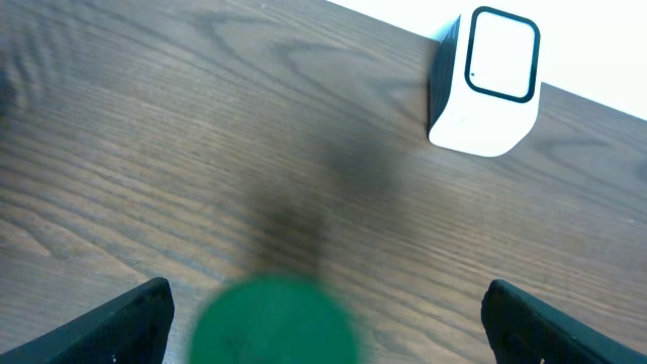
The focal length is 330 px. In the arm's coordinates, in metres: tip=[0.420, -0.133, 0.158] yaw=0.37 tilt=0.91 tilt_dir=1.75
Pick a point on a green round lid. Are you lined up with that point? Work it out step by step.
Green round lid: pixel (273, 322)
Spot straight below the gripper: (270, 319)
Error right in the image ≈ 0.002 m
Error up in the image ≈ -0.002 m
Image right, in the arm's axes = (cos(yaw), sin(yaw)) = (cos(0.37), sin(0.37)) = (0.932, 0.362)
Image up, in the arm's axes = (-sin(yaw), cos(yaw)) = (-0.362, 0.932)
Move = error right · image right + error up · image up = 0.002 · (0.932, 0.362) + (-0.002) · (-0.362, 0.932) = (0.003, -0.001) m
Target = tip + move = (0.420, -0.133) + (0.003, -0.001) = (0.423, -0.134) m
Length of the move = √(0.003² + (-0.001)²) = 0.003 m
Lined up (within 0.02 m)? 0.003 < 0.02, so yes
